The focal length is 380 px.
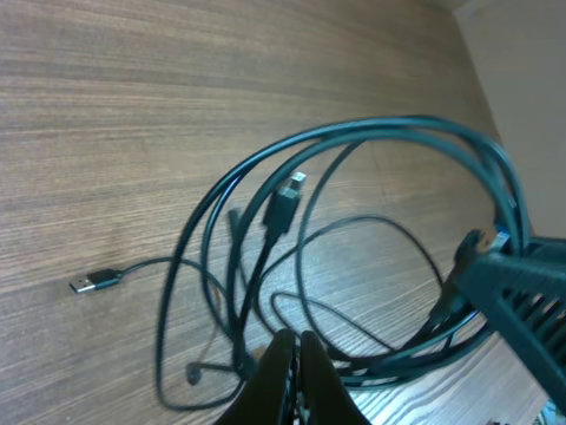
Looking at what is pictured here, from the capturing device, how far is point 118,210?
1.000 feet

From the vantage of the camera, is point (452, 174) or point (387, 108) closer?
point (387, 108)

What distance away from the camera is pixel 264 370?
7.1 cm

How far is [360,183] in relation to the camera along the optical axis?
487 millimetres

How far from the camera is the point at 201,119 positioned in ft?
1.22

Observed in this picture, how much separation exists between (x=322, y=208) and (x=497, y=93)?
24.94 inches

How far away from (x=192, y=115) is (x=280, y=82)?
5.16 inches

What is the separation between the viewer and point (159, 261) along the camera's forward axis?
0.31 m

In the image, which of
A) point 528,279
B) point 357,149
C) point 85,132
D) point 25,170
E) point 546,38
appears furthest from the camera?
point 546,38

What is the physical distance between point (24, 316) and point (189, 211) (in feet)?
0.46

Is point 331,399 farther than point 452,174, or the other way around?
point 452,174

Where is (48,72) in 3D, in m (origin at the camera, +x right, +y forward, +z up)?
(-0.181, 0.302, 0.108)

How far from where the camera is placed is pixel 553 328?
0.448 ft

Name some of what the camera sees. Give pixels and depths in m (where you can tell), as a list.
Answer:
- USB plug [98, 281]: 0.282 m
- cables [396, 130]

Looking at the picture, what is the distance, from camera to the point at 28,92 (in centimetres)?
29.0

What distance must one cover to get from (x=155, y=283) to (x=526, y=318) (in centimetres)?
25.6

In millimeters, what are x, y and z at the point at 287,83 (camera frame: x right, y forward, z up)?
(5, 457, 154)

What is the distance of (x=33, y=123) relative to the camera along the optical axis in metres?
0.29
